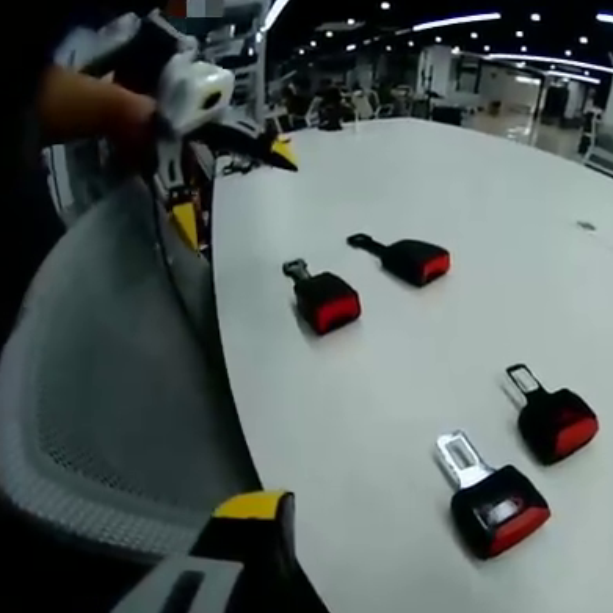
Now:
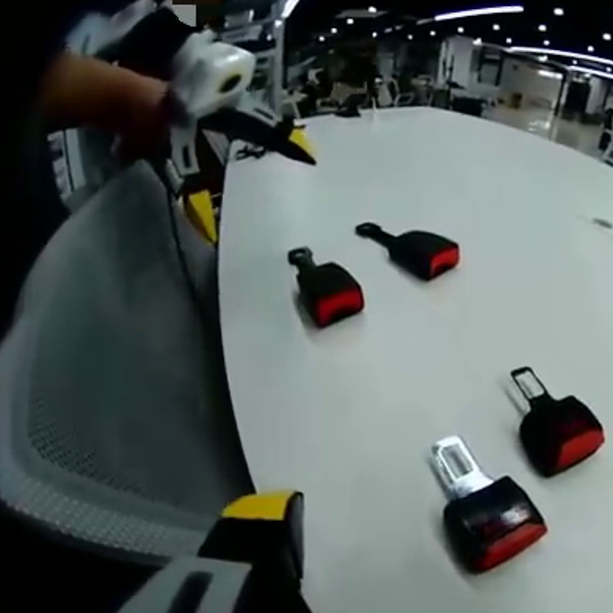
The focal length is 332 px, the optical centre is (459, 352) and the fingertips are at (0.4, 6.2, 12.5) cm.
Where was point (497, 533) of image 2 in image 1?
[503, 520]
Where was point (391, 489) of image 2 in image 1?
[398, 484]
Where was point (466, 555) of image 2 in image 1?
[474, 542]
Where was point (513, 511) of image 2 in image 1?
[518, 498]
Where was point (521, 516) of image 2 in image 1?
[526, 502]
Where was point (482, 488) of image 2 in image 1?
[486, 477]
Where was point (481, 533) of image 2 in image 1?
[488, 520]
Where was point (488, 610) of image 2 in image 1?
[497, 596]
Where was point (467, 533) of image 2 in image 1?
[475, 521]
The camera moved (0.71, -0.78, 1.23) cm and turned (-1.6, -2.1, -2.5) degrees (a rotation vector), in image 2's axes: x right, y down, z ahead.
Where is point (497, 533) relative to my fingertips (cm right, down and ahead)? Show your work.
Match in image 1: (503, 520)
Lens distortion: too large to triangulate
Estimated depth ≈ 16.5 cm
Right of the camera ≈ 2.2 cm
Down from the camera ≈ 10.1 cm
From the fingertips = (right, down, depth) - fingertips = (2.2, 10.1, 16.5) - (0.4, 6.2, 12.5) = (1.8, 3.9, 4.0) cm
Is that point where the fingertips would close? no
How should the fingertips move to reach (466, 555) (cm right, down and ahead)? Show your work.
Match in image 1: (474, 542)
Lens distortion: too large to triangulate
Estimated depth ≈ 16.7 cm
Right of the camera ≈ 0.4 cm
Down from the camera ≈ 11.8 cm
From the fingertips = (right, down, depth) - fingertips = (0.4, 11.8, 16.7) - (0.4, 6.2, 12.5) = (0.0, 5.6, 4.2) cm
Is that point where the fingertips would close? no
